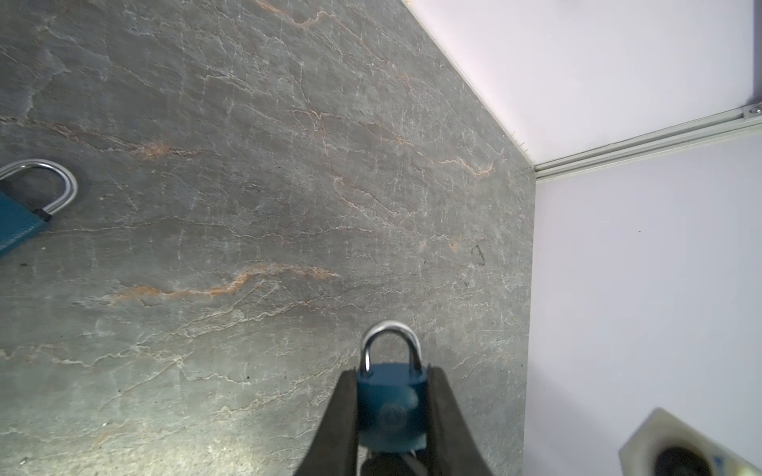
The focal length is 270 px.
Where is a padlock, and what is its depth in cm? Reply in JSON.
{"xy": [393, 397], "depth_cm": 7.8}
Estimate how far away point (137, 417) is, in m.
0.19
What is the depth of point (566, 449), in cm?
52.2
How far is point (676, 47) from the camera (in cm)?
42.7
